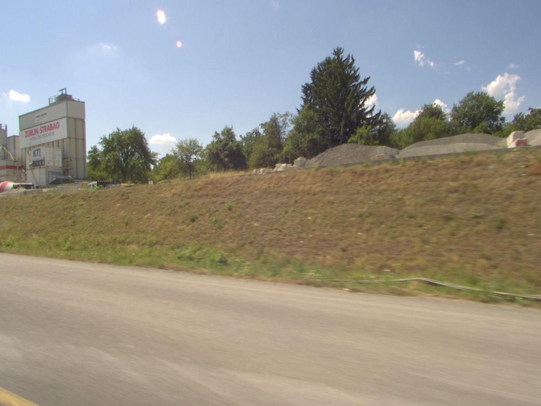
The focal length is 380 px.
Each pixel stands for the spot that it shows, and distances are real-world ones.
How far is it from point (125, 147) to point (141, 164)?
4.31 meters

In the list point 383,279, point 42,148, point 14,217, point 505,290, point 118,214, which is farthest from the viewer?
point 42,148

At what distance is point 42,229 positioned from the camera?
19663mm

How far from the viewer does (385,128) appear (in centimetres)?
6168

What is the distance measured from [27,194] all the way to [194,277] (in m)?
23.5

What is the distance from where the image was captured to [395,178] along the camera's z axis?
561 inches

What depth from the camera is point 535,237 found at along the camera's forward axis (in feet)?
32.5

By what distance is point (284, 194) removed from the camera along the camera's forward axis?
15535 millimetres

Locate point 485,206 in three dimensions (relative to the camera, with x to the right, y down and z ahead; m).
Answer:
(6.32, 0.10, 11.49)

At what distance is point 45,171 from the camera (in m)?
53.6

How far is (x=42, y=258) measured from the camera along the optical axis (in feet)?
39.2

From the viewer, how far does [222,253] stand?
11519 mm

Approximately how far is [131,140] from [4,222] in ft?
153

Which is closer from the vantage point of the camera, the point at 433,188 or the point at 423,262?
the point at 423,262

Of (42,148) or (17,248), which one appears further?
(42,148)

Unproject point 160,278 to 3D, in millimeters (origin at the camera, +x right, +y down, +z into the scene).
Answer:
(-2525, 1675, 8505)

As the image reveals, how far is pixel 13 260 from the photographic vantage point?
11460mm

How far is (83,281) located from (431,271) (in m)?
8.18

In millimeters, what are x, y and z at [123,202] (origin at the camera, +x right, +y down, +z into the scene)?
(-7797, -1, 19670)

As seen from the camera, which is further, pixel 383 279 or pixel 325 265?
pixel 325 265

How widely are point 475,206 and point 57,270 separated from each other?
12.0 m

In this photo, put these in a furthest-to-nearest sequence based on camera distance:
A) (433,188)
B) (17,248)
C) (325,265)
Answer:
(17,248) → (433,188) → (325,265)

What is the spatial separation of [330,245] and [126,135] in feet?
214
